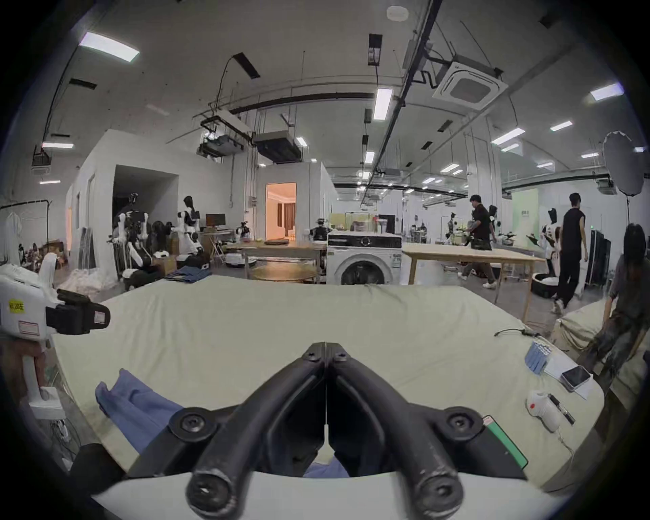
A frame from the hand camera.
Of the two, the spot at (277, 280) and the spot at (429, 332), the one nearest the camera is the spot at (429, 332).
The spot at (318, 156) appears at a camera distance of 7.929 m.
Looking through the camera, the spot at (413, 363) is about 0.420 m away.
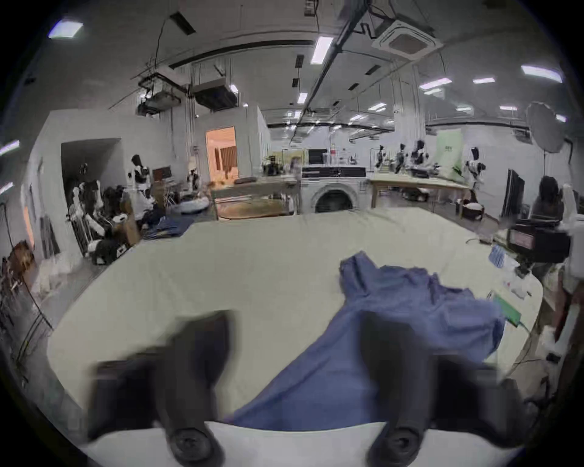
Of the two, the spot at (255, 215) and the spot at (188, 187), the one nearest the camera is the spot at (255, 215).
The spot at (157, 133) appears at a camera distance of 3.777 m.
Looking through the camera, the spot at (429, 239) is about 0.650 m away.
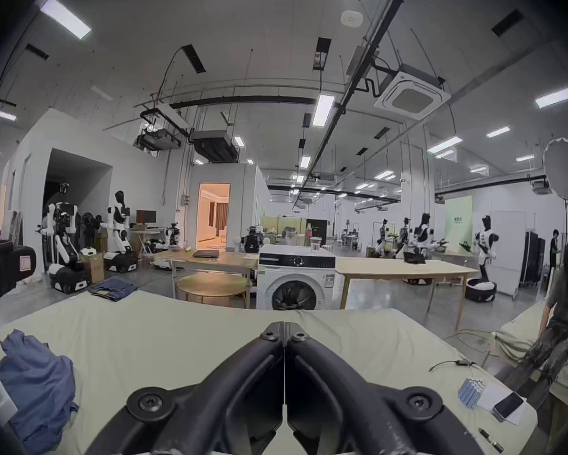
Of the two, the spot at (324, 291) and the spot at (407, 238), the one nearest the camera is the spot at (324, 291).
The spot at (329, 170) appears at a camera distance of 8.452 m.
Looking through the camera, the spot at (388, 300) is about 2.731 m away.
